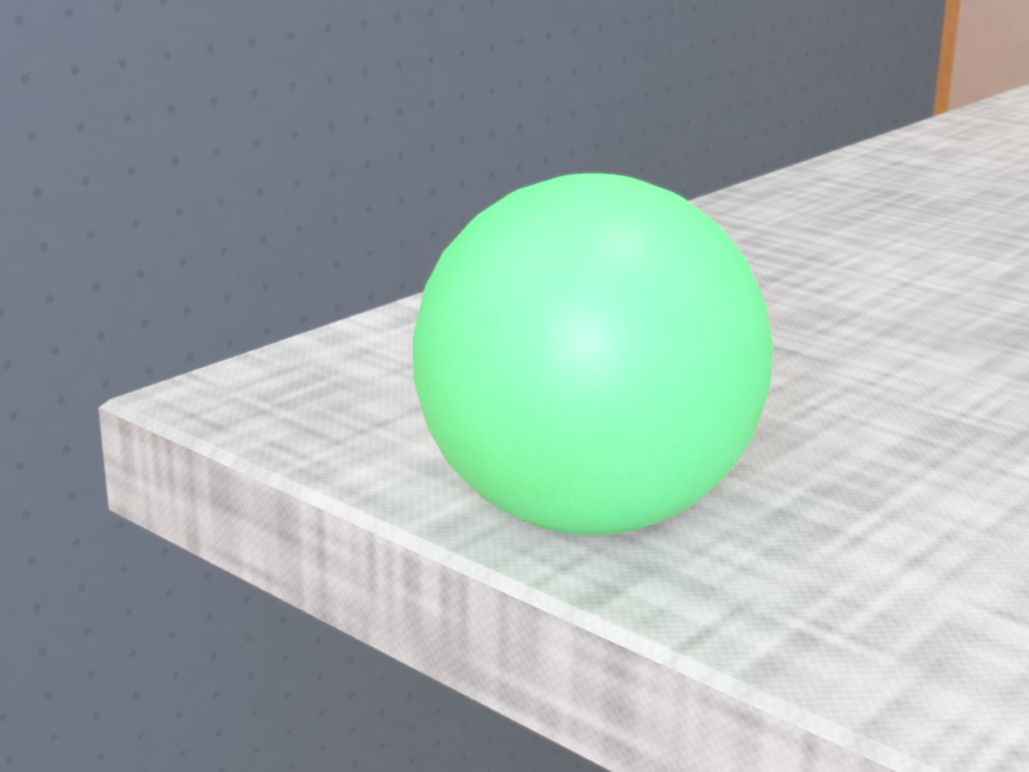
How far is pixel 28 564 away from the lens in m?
0.685

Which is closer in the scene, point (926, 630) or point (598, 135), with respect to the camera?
point (926, 630)

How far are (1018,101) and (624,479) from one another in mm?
463

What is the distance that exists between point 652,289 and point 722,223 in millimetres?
235

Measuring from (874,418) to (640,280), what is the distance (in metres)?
0.109

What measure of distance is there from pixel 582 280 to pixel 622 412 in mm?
23

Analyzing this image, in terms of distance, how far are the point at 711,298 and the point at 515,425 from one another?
0.130 ft

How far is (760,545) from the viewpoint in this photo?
11.38 inches

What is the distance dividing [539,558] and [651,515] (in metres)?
0.024

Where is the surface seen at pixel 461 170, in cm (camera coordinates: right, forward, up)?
(-2.9, 83.4, 11.7)

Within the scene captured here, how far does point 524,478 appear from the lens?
265 millimetres

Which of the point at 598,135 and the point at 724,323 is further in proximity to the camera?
the point at 598,135

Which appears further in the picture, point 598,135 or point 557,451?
point 598,135

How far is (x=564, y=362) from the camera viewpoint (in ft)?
0.833

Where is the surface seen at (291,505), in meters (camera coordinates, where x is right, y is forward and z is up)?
(-0.045, 0.311, -0.024)

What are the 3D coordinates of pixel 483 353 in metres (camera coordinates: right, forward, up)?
(-0.005, 0.260, 0.005)

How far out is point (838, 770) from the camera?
23.6cm

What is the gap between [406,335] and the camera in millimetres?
390

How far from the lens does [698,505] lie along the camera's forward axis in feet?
0.997

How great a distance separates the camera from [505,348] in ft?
0.844

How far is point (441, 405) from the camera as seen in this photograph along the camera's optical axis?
270mm
